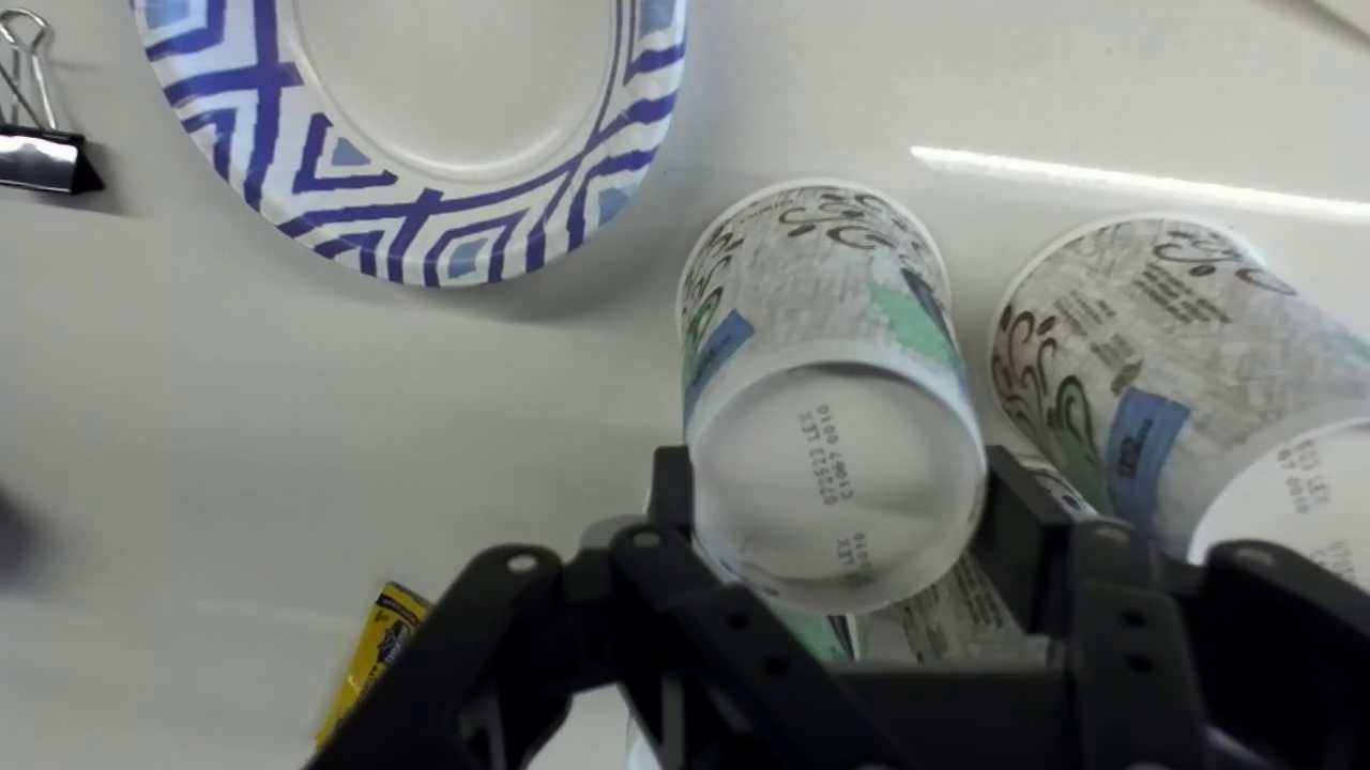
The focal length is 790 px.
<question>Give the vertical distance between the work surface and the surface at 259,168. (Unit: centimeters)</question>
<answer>3.3</answer>
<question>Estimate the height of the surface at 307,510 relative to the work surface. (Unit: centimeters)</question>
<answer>0.0</answer>
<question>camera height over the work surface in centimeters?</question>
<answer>24.8</answer>
